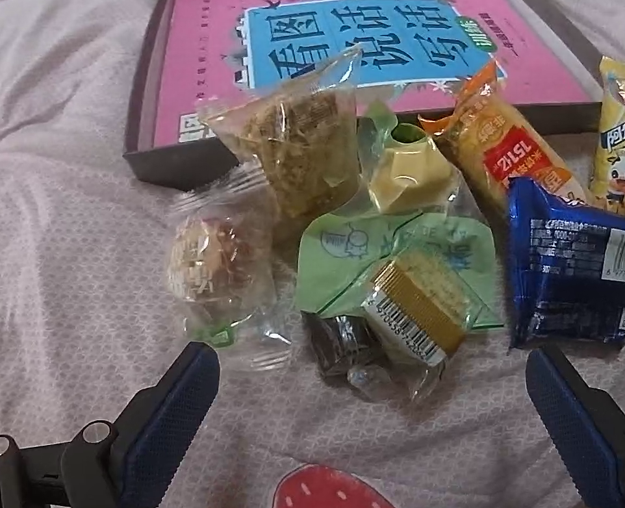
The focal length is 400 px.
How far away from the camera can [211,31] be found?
25.2cm

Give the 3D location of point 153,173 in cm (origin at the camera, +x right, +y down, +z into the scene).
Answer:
(-7.4, -3.6, 17.2)

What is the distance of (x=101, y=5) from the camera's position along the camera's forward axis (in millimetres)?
258

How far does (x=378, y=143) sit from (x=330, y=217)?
0.127ft

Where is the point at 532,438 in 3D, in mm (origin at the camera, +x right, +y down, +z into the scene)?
(86, 77, 133)

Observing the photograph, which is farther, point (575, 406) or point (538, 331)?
point (538, 331)

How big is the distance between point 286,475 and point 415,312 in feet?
0.27

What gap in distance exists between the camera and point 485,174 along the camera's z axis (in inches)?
6.13

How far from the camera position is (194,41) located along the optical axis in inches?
9.68

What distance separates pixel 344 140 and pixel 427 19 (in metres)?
0.19

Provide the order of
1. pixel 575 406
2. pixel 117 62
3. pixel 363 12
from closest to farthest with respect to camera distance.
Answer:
pixel 575 406
pixel 117 62
pixel 363 12

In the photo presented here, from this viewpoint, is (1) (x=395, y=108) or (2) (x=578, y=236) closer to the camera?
(2) (x=578, y=236)

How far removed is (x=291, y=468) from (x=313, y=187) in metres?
0.11

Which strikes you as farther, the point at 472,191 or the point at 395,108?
the point at 395,108

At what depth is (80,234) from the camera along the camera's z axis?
170 mm

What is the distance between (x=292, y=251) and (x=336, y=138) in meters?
0.05

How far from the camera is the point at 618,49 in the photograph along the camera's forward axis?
259 millimetres

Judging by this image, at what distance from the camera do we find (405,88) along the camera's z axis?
0.719ft

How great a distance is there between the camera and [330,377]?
0.15 m

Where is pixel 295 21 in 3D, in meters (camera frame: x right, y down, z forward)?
(-0.018, -0.168, 0.257)

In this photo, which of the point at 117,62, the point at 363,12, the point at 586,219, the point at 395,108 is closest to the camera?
the point at 586,219

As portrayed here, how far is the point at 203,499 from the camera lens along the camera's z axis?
134 millimetres

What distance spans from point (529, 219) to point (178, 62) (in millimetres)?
230
